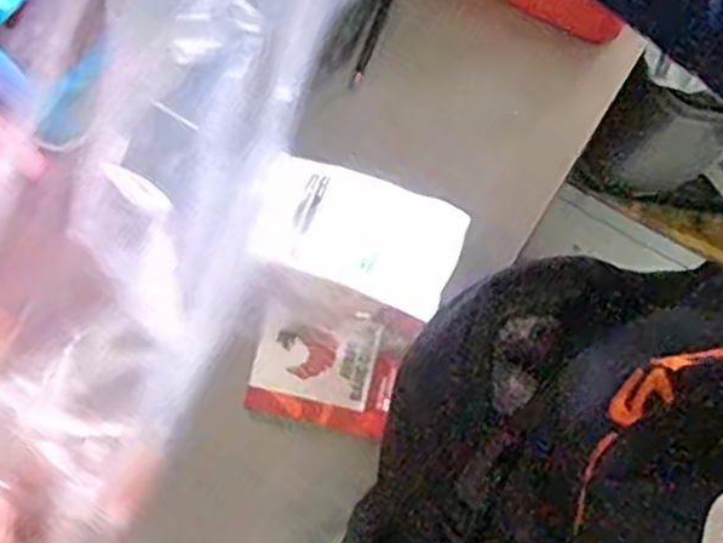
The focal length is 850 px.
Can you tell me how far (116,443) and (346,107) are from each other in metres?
0.484

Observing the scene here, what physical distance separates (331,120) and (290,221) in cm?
19.0

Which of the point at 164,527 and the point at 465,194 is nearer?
the point at 164,527

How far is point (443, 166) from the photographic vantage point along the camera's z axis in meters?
0.755

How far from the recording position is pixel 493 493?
383mm

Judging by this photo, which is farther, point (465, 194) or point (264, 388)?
point (465, 194)

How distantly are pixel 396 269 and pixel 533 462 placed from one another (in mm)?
206

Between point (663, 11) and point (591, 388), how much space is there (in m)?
0.160

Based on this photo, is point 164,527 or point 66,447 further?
point 164,527

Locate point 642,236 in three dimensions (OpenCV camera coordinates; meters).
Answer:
(0.460, -0.056, 1.386)

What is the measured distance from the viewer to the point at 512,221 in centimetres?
77.2

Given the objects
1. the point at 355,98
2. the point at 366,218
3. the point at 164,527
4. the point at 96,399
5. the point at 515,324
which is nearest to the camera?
the point at 96,399

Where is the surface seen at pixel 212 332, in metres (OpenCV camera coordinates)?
(-0.050, 0.021, 0.289)

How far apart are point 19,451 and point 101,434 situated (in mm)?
25

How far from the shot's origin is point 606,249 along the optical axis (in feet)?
4.585

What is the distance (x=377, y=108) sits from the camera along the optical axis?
730 millimetres

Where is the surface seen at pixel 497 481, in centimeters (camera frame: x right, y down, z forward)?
(6.1, 9.5, 38.5)

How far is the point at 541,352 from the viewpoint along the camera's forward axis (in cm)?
39.3

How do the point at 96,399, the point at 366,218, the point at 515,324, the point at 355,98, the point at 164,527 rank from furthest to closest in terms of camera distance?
the point at 355,98 > the point at 164,527 > the point at 366,218 > the point at 515,324 > the point at 96,399

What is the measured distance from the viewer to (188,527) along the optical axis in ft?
2.075

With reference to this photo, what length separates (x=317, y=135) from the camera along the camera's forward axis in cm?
71.3

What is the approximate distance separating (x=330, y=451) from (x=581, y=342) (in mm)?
311

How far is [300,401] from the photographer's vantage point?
617 millimetres
